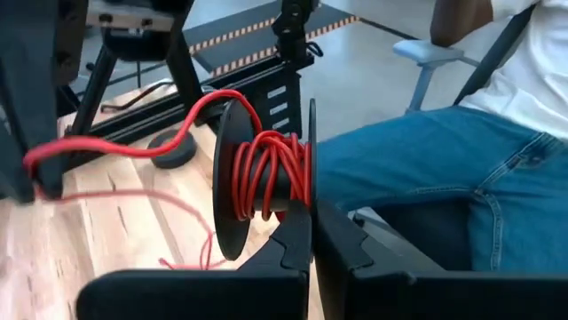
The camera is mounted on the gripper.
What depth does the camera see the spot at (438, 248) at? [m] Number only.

0.593

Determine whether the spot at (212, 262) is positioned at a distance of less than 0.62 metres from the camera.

Yes

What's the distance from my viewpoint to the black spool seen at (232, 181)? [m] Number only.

0.109

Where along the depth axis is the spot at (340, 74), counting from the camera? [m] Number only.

1.974

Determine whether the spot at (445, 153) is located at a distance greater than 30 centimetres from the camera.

Yes

